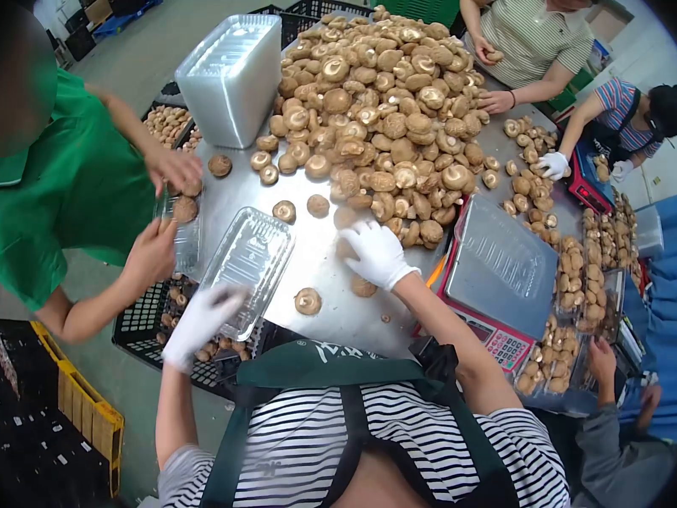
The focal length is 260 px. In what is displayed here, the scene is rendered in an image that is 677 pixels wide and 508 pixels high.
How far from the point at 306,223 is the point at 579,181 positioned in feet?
2.994

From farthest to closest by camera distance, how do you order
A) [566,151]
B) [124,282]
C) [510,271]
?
[566,151] > [510,271] > [124,282]

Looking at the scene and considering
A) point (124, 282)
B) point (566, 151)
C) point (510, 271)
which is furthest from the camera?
point (566, 151)

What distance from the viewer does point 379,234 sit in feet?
1.398

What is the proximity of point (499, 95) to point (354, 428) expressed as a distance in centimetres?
90.1

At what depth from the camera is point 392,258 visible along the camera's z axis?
0.397m

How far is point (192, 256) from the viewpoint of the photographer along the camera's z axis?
47.6 centimetres

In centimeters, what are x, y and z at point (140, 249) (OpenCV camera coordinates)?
(-29.8, -0.8, 30.8)

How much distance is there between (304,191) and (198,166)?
22.3cm

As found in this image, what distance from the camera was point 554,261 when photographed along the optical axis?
45.4 cm

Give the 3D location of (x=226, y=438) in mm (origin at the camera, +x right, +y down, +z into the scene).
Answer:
(-107, 174, 183)

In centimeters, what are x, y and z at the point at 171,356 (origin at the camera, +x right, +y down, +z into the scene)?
(-22.0, 13.4, 27.1)

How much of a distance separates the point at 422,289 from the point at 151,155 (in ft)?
1.756

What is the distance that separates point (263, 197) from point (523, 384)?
0.751 metres

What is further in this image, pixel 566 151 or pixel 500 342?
pixel 566 151

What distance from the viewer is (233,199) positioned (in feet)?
1.673

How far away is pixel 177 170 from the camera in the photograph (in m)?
0.381

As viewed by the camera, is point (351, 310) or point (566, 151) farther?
point (566, 151)

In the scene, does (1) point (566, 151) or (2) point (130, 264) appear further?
(1) point (566, 151)

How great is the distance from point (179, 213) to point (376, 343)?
484 mm

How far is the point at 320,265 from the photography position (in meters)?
0.510

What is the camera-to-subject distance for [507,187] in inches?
23.75

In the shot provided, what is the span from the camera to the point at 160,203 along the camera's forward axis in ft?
1.563
